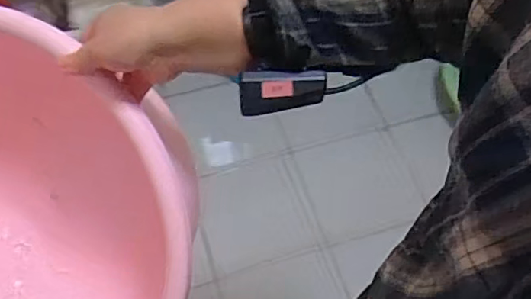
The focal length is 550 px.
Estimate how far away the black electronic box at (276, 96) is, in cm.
44.1
